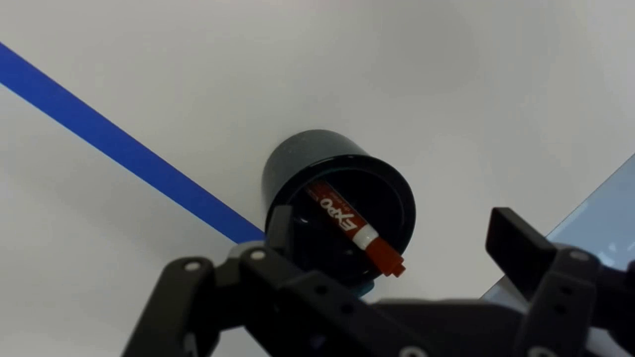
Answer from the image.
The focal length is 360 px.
quick check: point [212, 221] or the marker at pixel [347, 221] closer to cam?
Answer: marker at pixel [347, 221]
distance from camera to the dark teal mug at pixel [305, 153]? (Unit: cm)
Answer: 25
Is the distance from the camera to point [10, 148] smaller than the distance from the camera to point [20, 335]? Reply YES or NO.
Answer: YES
How much distance lies between the dark teal mug at pixel [305, 153] and the marker at pixel [347, 221], point to point? (Unit: cm)
Answer: 6
Distance between point [10, 148] and point [430, 45] please
(Unit: cm)
Answer: 33
farther from camera: point [430, 45] or point [3, 81]?
Answer: point [430, 45]
